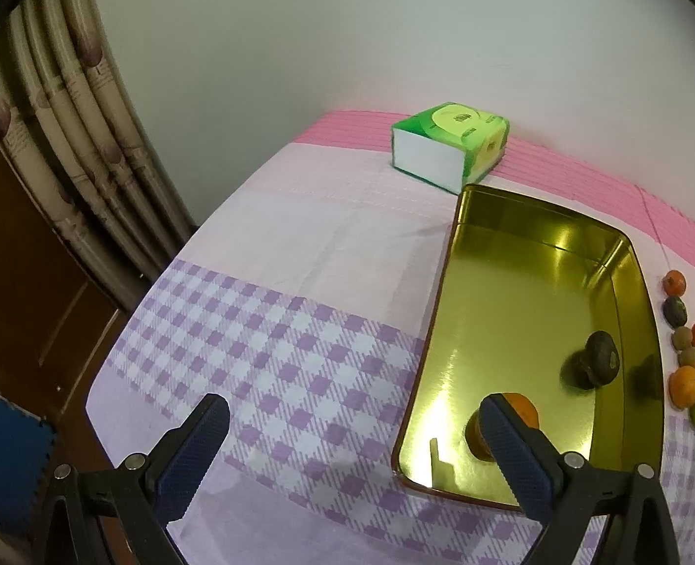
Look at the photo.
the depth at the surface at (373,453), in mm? 164 mm.
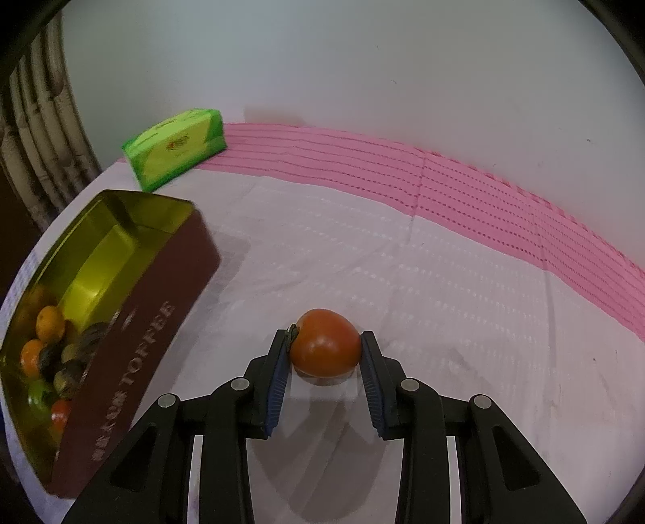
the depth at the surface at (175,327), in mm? 141 mm.
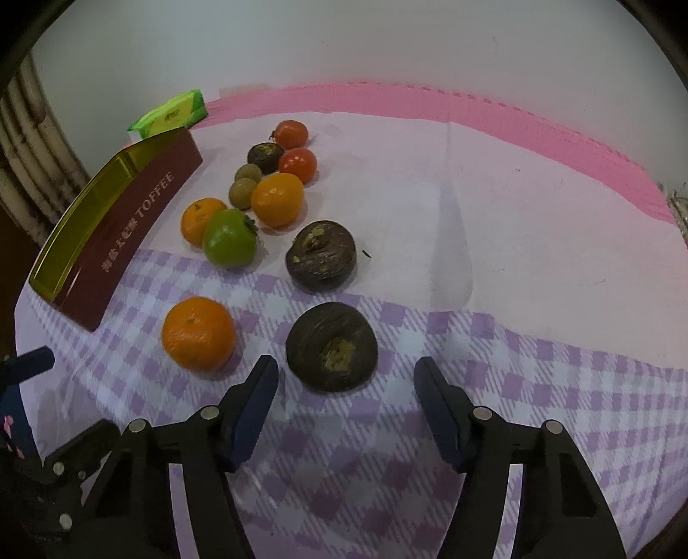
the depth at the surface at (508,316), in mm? 128 mm.
